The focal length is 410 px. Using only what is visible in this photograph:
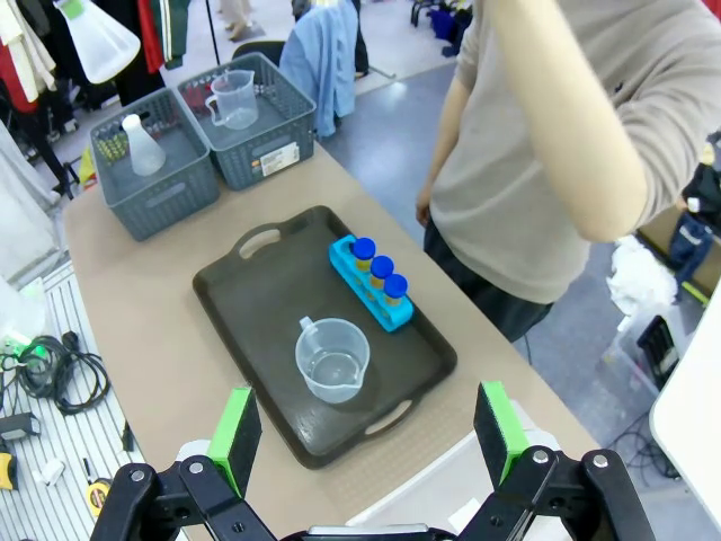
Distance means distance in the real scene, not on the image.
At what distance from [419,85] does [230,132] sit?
2.009 meters

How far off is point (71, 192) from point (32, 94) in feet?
2.588

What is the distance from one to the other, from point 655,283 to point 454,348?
1637mm

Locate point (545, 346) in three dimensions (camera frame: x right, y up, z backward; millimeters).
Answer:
(781, -289, -1597)

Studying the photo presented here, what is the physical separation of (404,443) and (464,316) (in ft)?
0.770

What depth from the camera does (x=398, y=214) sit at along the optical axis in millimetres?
1945

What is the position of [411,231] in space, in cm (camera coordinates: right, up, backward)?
(23.7, 21.8, -189.5)

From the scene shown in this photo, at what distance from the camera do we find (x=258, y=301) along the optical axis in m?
0.679

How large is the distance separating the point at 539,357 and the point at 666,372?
56.5cm

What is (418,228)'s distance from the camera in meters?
1.911

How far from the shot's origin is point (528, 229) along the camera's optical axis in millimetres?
613

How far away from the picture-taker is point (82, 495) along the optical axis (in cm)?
60.6

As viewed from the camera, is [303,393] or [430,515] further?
[303,393]

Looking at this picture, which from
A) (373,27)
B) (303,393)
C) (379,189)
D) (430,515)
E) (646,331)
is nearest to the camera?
(430,515)

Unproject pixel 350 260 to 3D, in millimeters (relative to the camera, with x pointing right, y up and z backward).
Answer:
(-16, 28, -652)

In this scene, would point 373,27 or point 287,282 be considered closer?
point 287,282

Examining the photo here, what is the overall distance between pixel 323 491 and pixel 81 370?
0.606 m

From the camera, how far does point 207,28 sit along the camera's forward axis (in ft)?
9.332

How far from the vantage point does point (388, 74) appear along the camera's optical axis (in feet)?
8.402

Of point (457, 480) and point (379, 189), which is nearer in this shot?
point (457, 480)

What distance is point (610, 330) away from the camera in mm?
1627

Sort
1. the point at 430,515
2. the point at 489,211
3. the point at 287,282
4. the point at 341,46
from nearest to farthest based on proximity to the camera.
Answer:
the point at 430,515 < the point at 489,211 < the point at 287,282 < the point at 341,46

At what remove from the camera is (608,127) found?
0.273 meters
